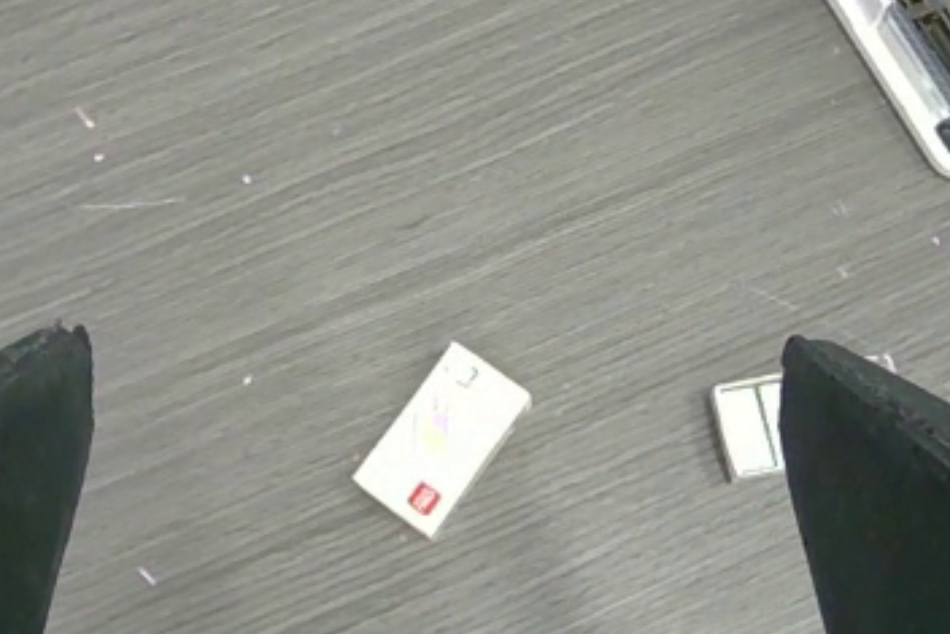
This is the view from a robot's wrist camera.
the white-and-red card-like box at [457, 422] span across:
1.2 inches
the white-and-red card-like box at [457, 422] depth value:
14.4 inches
length (the white-and-red card-like box at [457, 422]):
2.1 inches
